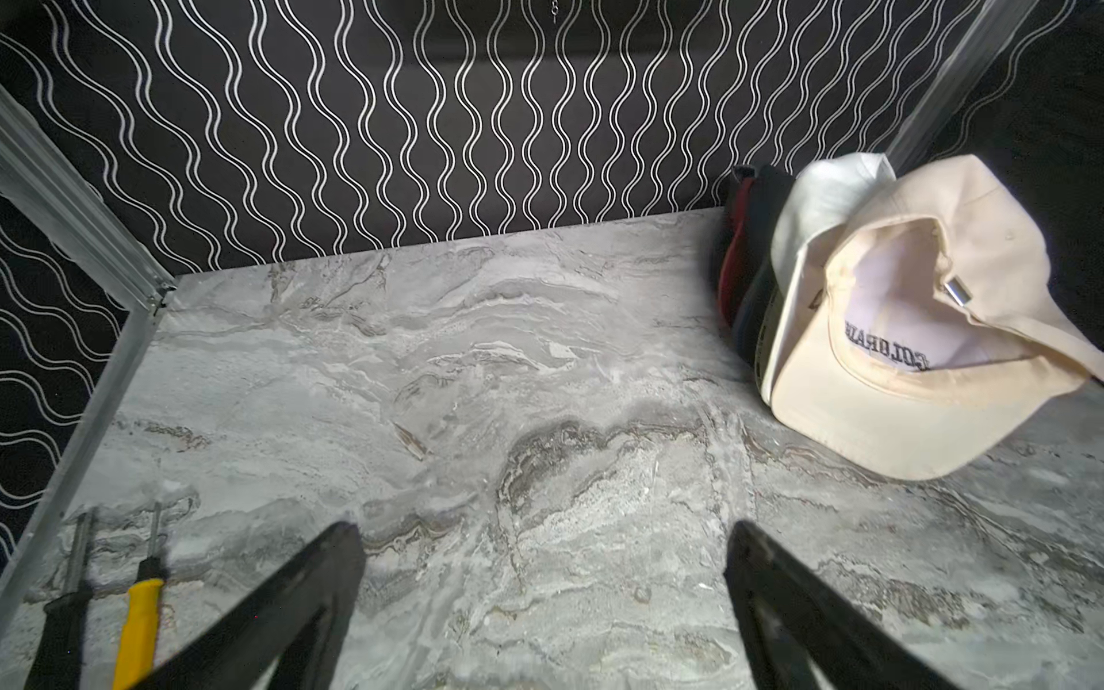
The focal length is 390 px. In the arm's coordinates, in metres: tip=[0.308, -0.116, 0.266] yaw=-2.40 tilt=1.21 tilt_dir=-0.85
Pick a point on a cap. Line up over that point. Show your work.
Cap: at (896, 411)
Where the gripper would land: (525, 649)
Offset right in the picture: about 0.327 m
Offset up in the picture: about 0.152 m
Picture right, in the arm's axes = (cos(yaw), sin(yaw)) = (cos(-2.40), sin(-2.40)) = (-0.737, -0.675)
Picture up, in the arm's axes = (-sin(yaw), cos(yaw)) = (0.675, -0.737)
Move = offset right * picture right + offset up * picture up = 0.327 * (-0.737, -0.675) + 0.152 * (0.675, -0.737) = (-0.138, -0.333) m
Goal = tip + move = (0.308, -0.116) + (-0.138, -0.333) = (0.170, -0.449) m
Distance to move = sqrt((-0.138)^2 + (-0.333)^2) = 0.360 m
Lined up before the move (within 0.02 m)? 0.360 >= 0.02, so no
